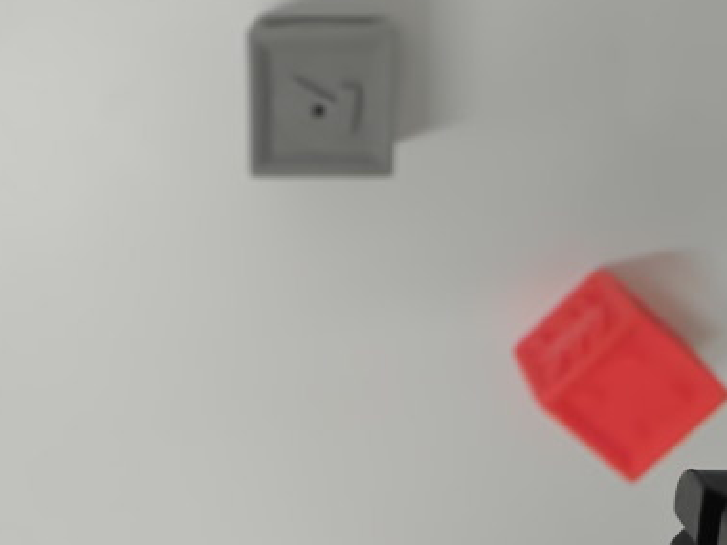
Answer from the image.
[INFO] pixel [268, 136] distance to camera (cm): 36
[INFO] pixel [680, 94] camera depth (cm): 41
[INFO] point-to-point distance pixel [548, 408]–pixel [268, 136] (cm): 16
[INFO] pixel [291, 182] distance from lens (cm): 42
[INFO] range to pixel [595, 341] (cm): 40
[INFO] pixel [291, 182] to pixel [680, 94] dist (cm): 17
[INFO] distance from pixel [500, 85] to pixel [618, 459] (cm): 16
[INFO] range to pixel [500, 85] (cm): 41
